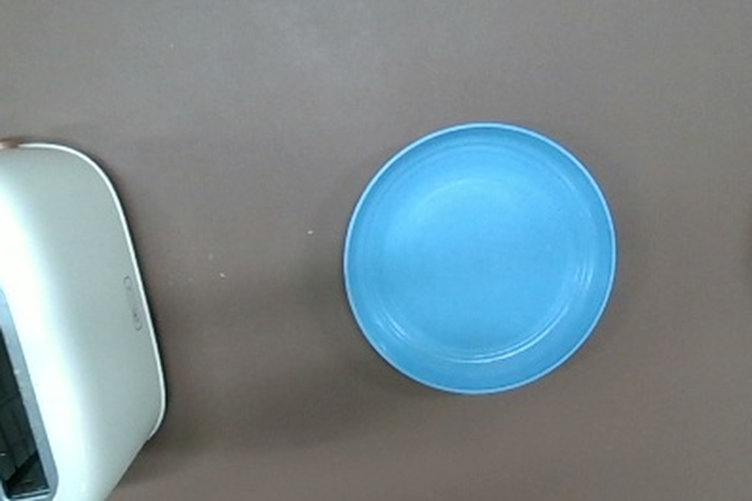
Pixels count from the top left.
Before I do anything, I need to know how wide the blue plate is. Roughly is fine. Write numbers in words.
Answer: twenty centimetres
